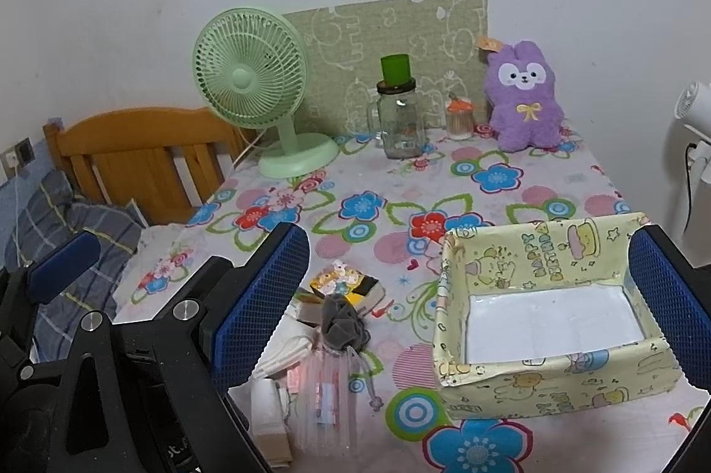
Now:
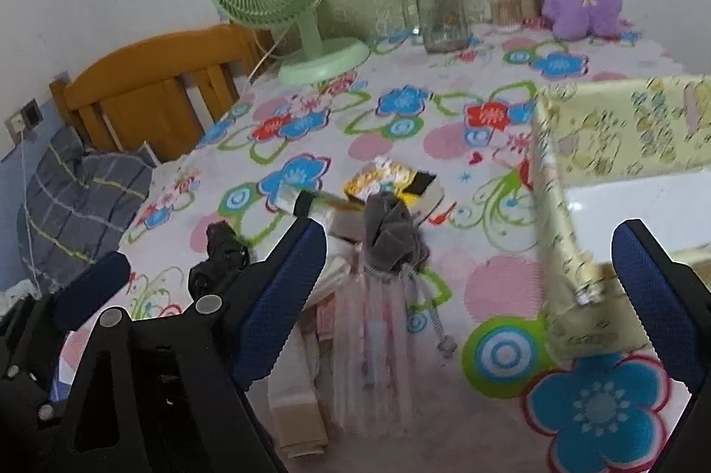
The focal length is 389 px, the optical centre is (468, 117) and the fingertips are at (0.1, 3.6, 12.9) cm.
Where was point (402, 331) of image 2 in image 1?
[345, 391]
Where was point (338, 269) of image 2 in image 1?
[303, 346]
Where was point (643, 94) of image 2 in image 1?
[531, 235]
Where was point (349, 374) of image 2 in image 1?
[308, 416]
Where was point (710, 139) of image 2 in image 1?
[594, 264]
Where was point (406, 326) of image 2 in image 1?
[349, 387]
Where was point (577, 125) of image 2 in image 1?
[479, 255]
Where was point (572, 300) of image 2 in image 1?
[439, 383]
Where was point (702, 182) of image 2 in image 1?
[590, 294]
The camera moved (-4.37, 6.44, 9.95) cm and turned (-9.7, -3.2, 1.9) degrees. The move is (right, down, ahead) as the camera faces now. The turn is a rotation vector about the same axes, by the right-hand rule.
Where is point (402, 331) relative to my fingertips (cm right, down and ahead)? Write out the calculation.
In image 1: (345, 391)
Lens distortion: too large to triangulate
Estimated depth ≈ 20.0 cm
Right of the camera ≈ -3.8 cm
Down from the camera ≈ 12.5 cm
Offset = (right, down, depth) - fingertips = (-3.8, 12.5, 20.0) - (0.1, 3.6, 12.9) = (-3.9, 8.9, 7.1) cm
Between the fingers? no
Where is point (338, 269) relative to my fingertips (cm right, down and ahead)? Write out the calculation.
In image 1: (303, 346)
Lens distortion: too large to triangulate
Estimated depth ≈ 23.2 cm
Right of the camera ≈ -8.5 cm
Down from the camera ≈ 10.0 cm
Offset = (right, down, depth) - fingertips = (-8.5, 10.0, 23.2) - (0.1, 3.6, 12.9) = (-8.6, 6.4, 10.3) cm
Between the fingers? no
